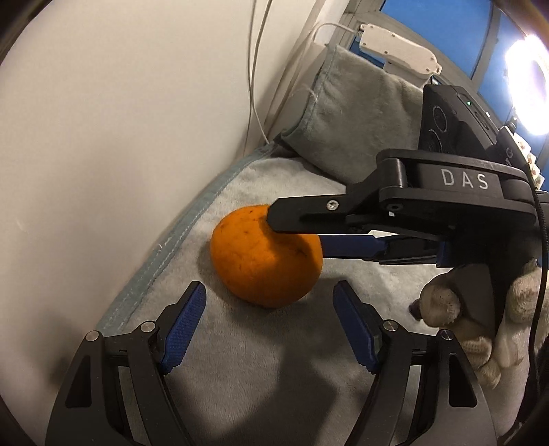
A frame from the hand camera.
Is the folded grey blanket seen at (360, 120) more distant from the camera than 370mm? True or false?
False
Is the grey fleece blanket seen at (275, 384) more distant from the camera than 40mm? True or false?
True
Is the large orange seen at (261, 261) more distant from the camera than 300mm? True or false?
False
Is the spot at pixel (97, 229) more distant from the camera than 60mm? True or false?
True
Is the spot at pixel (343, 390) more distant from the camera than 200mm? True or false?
False
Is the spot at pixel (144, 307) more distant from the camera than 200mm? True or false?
False
